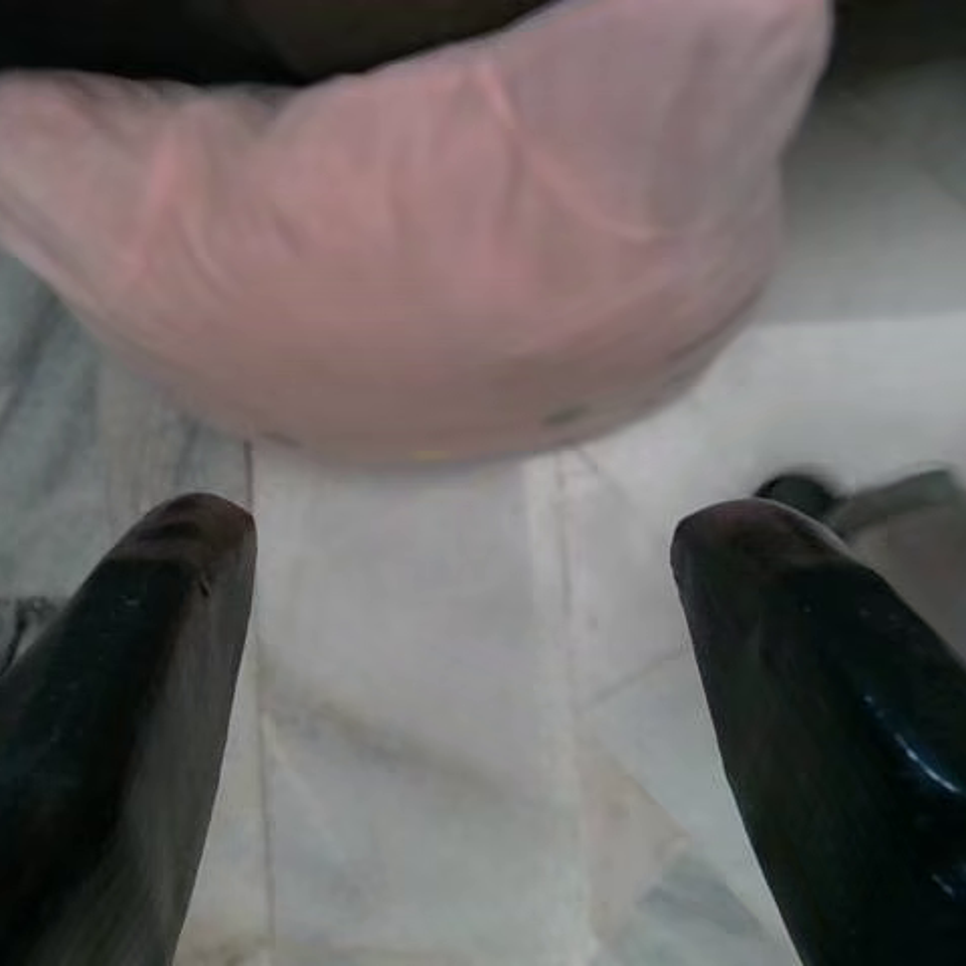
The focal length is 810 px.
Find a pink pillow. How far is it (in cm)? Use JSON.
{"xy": [405, 220], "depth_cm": 36.0}
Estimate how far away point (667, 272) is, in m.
0.377
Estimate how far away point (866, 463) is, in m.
0.570
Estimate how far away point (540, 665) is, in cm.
62.3
